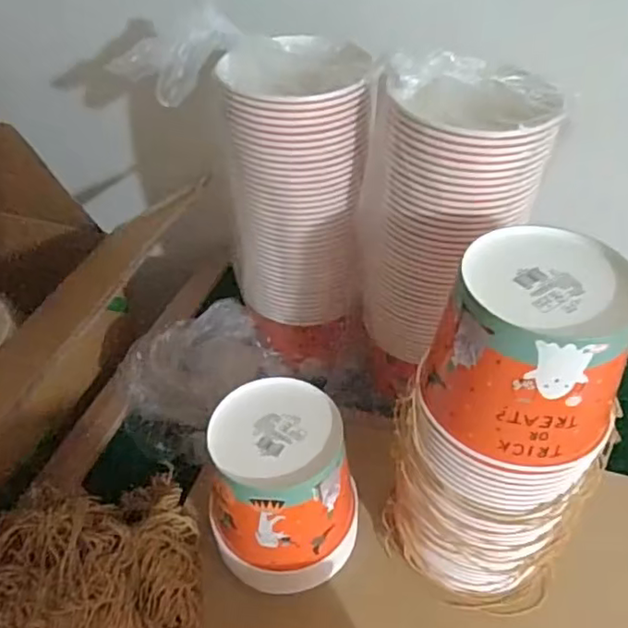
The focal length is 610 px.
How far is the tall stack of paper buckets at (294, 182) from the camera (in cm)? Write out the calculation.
Opposite edges: (294, 35), (294, 368)
Real span ≈ 40.1 cm
Span in pixels = 368 - 35 = 333 px
Distance from the camera = focal length · real span / span in pixels = 610 · 40.1 / 333 = 73.5 cm
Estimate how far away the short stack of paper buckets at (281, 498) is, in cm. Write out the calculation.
Opposite edges: (281, 377), (281, 594)
Real span ≈ 22.7 cm
Span in pixels = 594 - 377 = 217 px
Distance from the camera = focal length · real span / span in pixels = 610 · 22.7 / 217 = 63.8 cm
